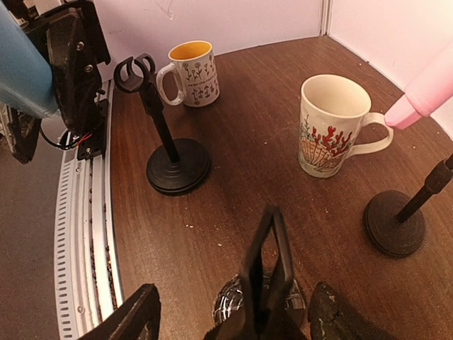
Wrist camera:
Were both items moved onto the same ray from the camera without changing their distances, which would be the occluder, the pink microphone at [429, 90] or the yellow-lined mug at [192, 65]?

the pink microphone

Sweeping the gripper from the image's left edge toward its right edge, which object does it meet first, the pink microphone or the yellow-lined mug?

the yellow-lined mug

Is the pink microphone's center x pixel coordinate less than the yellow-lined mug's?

no

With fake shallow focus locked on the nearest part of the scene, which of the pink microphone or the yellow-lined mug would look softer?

the yellow-lined mug

